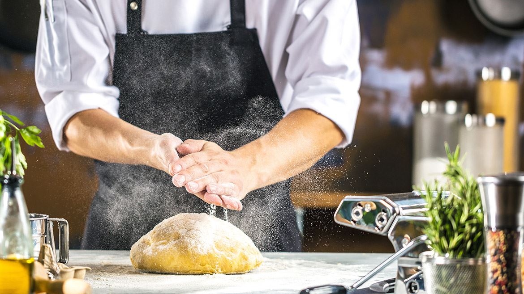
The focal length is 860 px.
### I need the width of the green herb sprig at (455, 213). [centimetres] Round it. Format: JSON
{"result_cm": 8}

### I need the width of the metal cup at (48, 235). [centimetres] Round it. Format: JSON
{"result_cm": 10}

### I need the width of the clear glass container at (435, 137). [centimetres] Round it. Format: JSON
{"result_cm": 10}

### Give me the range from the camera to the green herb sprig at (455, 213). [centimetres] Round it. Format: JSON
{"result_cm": 121}

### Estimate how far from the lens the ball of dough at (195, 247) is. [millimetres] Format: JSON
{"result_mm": 1484}

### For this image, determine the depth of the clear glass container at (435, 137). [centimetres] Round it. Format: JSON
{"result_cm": 188}

